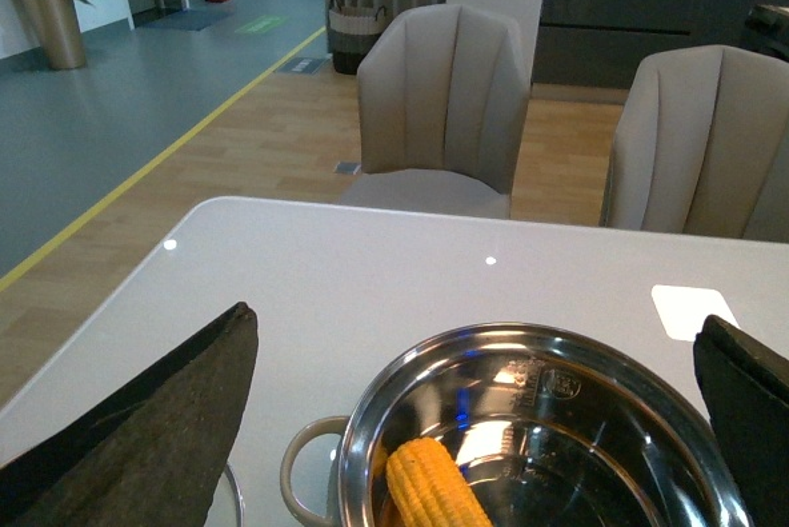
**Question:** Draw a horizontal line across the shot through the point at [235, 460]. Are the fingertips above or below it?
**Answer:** The fingertips appear above the point at [235, 460] in the shot.

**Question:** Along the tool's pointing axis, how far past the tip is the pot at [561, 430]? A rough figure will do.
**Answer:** 8 in from the fingertips.

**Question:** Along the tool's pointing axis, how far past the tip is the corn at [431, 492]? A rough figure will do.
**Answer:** 5 in from the fingertips.

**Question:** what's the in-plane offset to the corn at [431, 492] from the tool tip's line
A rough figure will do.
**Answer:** 0 in left and 9 in down should do it.

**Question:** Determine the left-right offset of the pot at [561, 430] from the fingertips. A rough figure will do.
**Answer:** Close to 4 in right.

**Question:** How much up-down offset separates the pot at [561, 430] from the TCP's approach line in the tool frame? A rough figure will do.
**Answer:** 11 in down in the tool frame.

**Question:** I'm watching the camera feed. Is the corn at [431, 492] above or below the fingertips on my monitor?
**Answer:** The corn at [431, 492] appears below the fingertips in the image.

